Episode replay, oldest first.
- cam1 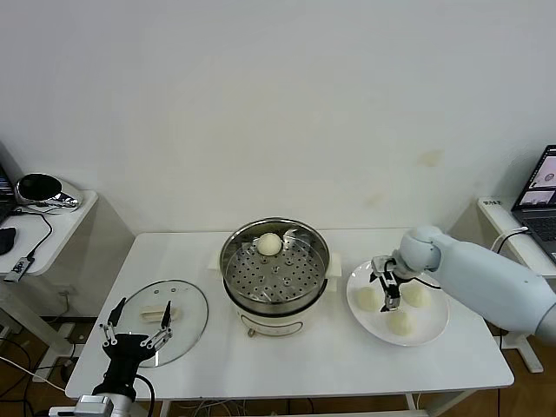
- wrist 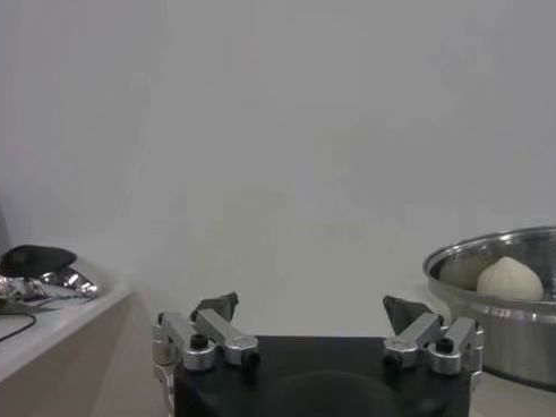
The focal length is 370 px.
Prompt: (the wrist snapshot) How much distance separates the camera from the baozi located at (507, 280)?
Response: 17.5 inches

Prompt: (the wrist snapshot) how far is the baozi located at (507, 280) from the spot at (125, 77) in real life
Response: 27.1 inches

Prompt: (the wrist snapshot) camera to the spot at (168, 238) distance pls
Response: 27.8 inches

